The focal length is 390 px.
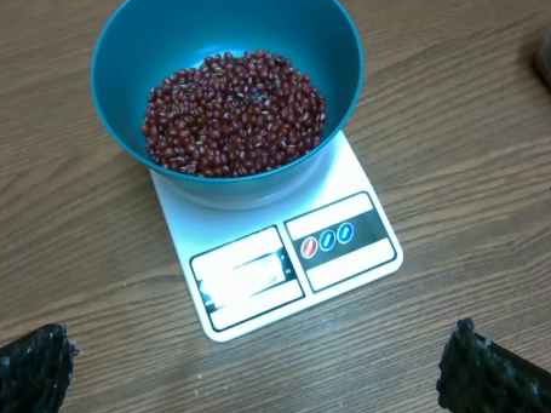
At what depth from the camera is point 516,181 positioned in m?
0.33

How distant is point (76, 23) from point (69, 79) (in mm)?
69

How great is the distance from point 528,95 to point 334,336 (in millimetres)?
277

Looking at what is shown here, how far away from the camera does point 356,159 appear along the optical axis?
1.011ft

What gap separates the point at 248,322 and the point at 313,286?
0.05 meters

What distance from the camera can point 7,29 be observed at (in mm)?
385

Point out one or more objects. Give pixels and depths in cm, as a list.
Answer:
- scale (371, 198): 29.8 cm
- bowl (110, 51): 25.1 cm

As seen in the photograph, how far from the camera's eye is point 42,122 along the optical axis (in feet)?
1.13

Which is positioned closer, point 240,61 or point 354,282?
point 354,282

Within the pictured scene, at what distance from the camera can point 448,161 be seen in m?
0.33

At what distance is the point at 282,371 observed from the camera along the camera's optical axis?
273 mm

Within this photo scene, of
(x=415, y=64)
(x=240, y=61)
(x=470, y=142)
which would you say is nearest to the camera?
(x=240, y=61)

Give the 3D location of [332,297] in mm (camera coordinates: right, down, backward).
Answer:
(40, 65, -281)

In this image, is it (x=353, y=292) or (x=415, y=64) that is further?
(x=415, y=64)

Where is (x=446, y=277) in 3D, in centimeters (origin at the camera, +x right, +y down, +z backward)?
(12.8, 5.4, -29.7)

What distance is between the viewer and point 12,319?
0.932ft

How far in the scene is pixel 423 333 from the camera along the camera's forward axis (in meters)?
0.28

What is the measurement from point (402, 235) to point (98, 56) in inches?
9.77
